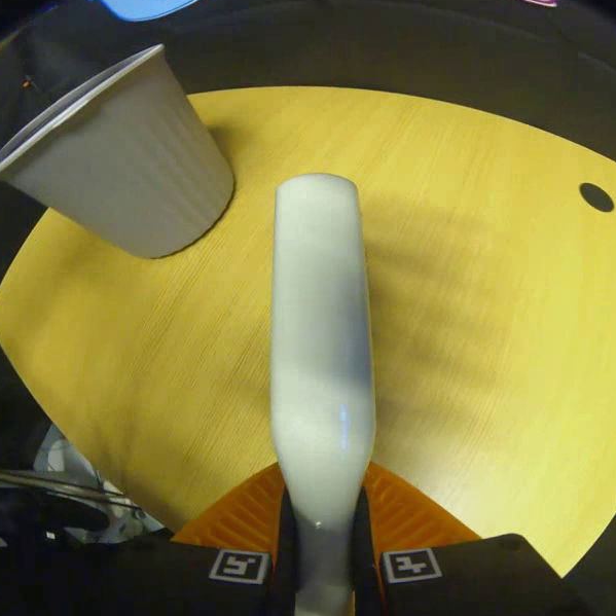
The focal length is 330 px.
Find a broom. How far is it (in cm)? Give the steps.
Location: (323, 351)
Edge pixels: (270, 435), (373, 434)
Size in pixels = √((373 − 270)² + (435 − 434)²) = 103 px
True size ≈ 3.0 cm
Distance from the camera = focal length × true size ÷ size in pixels = 330 × 3.0 ÷ 103 = 9.6 cm
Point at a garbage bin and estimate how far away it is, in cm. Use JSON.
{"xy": [118, 167], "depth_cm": 15.1}
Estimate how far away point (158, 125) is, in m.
0.146
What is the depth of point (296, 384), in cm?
9.1
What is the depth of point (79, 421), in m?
0.253
